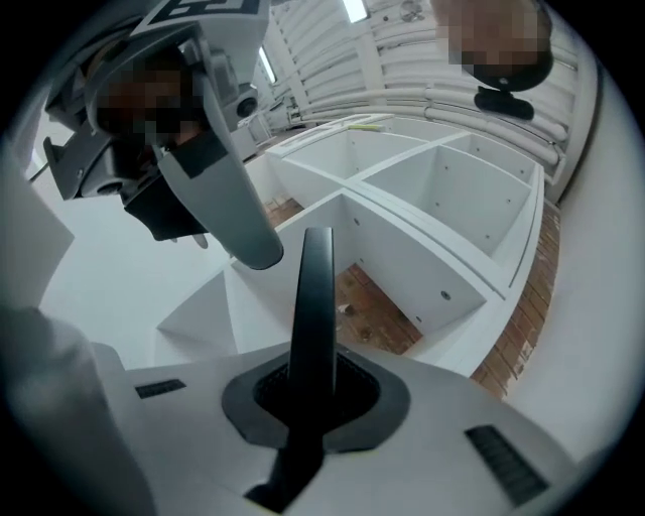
farther of the shelf near x=443, y=190 and the surface at x=325, y=170: The surface at x=325, y=170.
the surface at x=328, y=182 observed depth: 310 mm.
camera-nearest of the surface at x=400, y=198 and the surface at x=240, y=308: The surface at x=240, y=308.
the surface at x=424, y=198 z-depth: 397 mm.
which nearer the surface at x=430, y=309 or the surface at x=316, y=189: The surface at x=430, y=309.
